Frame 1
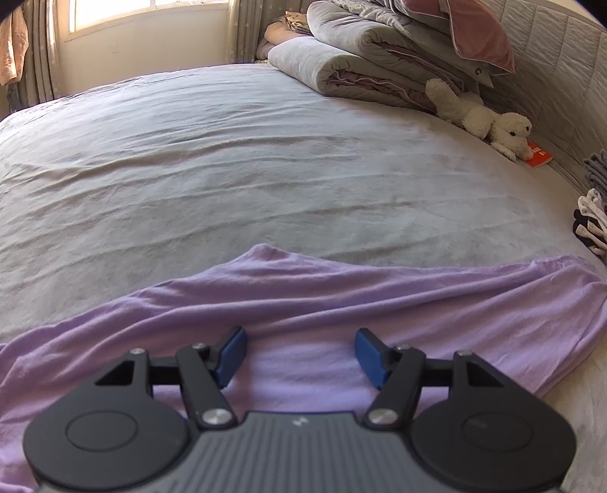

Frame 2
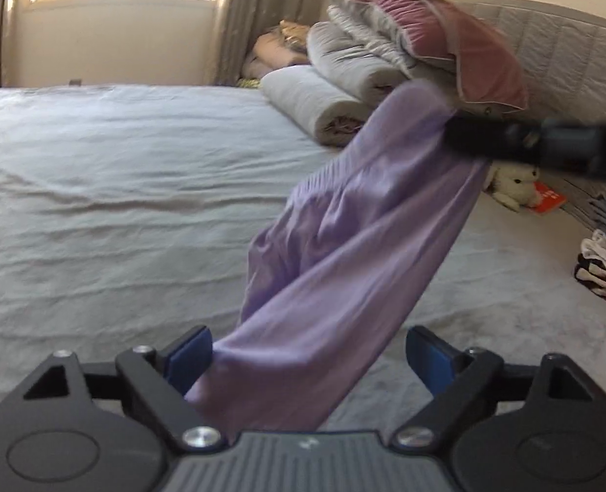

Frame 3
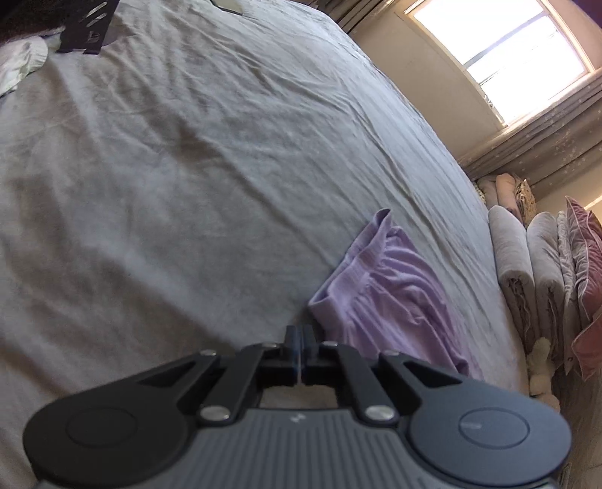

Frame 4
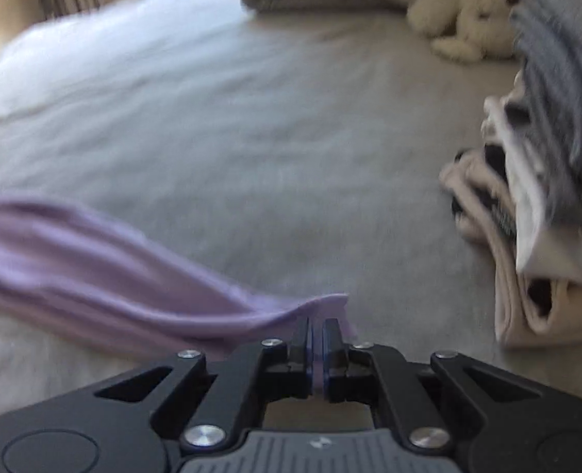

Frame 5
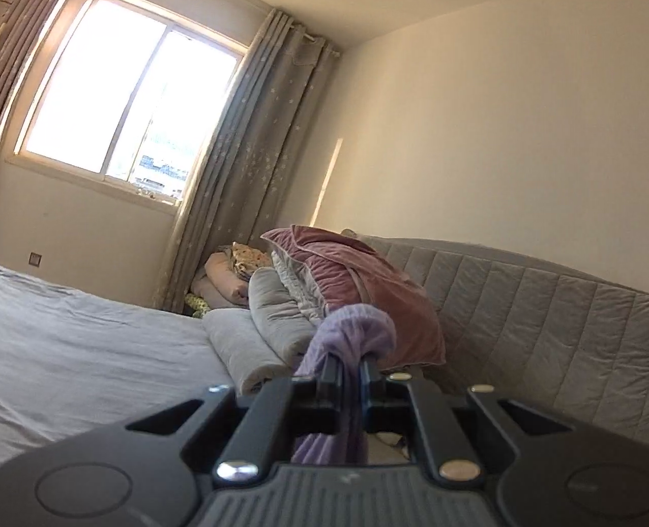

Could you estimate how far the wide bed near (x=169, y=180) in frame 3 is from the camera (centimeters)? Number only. 18.5
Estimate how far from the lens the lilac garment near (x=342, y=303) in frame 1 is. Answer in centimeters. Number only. 17.7
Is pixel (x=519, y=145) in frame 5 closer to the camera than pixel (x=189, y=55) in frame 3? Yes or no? No.
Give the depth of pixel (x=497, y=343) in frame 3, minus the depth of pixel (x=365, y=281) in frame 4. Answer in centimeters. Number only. 30.7
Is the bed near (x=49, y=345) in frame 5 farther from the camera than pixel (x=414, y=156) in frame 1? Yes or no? Yes.
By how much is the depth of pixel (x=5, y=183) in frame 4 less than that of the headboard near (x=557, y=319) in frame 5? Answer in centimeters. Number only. 63.7
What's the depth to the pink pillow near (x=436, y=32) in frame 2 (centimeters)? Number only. 67.1
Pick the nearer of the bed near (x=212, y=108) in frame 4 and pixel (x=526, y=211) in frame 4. pixel (x=526, y=211) in frame 4
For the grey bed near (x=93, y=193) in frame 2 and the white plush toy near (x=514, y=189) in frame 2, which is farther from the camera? white plush toy
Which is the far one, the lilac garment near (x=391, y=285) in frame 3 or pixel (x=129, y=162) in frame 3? lilac garment near (x=391, y=285) in frame 3
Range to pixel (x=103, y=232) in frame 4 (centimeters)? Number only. 27.0
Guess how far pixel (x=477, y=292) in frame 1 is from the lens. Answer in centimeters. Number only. 19.1
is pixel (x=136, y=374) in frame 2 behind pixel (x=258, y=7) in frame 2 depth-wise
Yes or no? No.
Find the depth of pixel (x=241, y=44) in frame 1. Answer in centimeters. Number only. 161.0
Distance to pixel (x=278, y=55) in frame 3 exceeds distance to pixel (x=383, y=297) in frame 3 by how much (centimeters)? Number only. 16.3
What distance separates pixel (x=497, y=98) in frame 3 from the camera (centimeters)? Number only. 165.5
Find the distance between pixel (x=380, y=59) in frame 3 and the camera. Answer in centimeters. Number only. 184.0
